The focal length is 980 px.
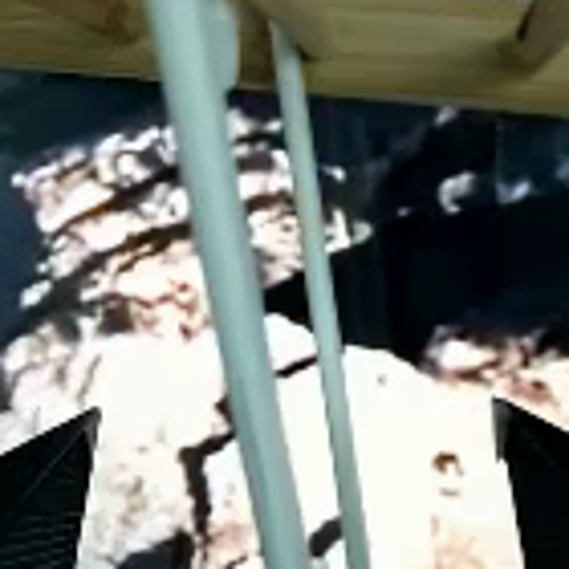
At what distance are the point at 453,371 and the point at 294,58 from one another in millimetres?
67

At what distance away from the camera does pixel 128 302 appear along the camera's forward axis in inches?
8.01

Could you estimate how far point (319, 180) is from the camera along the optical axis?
0.193 m

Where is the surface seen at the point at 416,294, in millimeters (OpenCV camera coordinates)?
(26, 2, 191)

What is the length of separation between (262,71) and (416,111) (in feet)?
0.101

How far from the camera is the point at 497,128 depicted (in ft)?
0.608

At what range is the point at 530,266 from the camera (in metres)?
0.186

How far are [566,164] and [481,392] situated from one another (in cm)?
4.6

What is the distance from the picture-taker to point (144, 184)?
0.201 metres

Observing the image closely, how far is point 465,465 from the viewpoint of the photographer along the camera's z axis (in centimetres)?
19.2

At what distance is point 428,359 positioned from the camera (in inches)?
7.54

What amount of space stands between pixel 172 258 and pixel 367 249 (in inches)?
1.58

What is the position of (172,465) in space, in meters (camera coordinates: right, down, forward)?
(-0.023, 0.038, 0.205)

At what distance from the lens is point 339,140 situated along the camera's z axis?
7.54 inches

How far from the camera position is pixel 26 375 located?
210 mm

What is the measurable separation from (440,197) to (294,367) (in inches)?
1.77

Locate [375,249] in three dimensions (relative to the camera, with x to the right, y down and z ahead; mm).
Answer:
(18, -7, 192)
